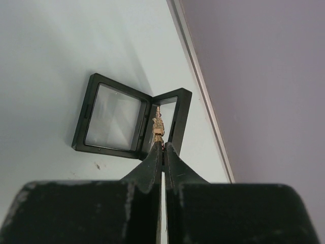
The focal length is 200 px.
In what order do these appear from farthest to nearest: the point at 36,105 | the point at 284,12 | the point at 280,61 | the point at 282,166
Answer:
1. the point at 282,166
2. the point at 280,61
3. the point at 284,12
4. the point at 36,105

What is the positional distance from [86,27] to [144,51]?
66 mm

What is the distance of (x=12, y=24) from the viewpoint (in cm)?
14.0

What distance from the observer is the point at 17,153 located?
14.6 centimetres

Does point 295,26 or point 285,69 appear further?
point 285,69

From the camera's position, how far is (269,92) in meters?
0.307

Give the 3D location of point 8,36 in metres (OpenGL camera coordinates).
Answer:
(-0.110, 0.061, -0.139)

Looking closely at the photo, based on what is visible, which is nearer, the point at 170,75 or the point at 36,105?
the point at 36,105

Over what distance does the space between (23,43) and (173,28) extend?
169 millimetres

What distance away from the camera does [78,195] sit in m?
0.033

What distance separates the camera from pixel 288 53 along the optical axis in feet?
0.852

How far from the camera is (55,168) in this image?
0.541 ft

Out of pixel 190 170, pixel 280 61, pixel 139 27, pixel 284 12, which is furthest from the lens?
pixel 280 61

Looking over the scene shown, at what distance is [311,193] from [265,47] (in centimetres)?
29.7

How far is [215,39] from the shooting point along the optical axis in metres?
0.310

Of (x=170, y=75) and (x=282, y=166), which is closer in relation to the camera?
(x=170, y=75)

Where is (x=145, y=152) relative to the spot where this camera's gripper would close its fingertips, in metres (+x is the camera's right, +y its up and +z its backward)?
(-0.019, -0.014, -0.060)

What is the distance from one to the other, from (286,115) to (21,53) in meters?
0.346

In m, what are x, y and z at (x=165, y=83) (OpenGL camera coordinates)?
(0.000, 0.050, -0.247)

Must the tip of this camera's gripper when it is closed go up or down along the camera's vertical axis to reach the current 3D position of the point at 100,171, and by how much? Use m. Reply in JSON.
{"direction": "down", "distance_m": 0.031}

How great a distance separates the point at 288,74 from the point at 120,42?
23.1cm

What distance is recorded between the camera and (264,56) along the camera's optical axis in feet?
0.922

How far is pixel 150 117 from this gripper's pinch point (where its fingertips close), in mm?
71

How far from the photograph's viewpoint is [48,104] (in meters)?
0.158

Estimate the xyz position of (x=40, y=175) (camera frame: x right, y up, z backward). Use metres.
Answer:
(-0.099, -0.041, -0.158)

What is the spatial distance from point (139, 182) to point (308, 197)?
0.444 m

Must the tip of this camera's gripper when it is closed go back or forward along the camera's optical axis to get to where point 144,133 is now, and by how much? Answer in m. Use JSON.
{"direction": "forward", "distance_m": 0.066}
